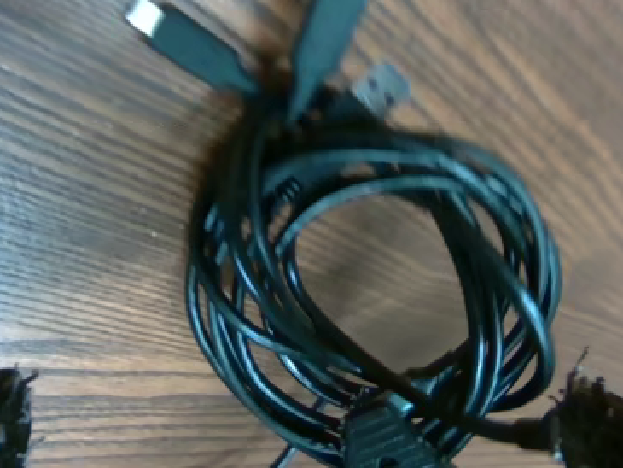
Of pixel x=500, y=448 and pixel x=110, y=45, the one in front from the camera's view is pixel x=110, y=45.
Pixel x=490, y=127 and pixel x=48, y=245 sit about 168 millimeters from each other.
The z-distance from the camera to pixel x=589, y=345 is 377 millimeters.
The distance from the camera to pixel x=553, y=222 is 279 millimeters.
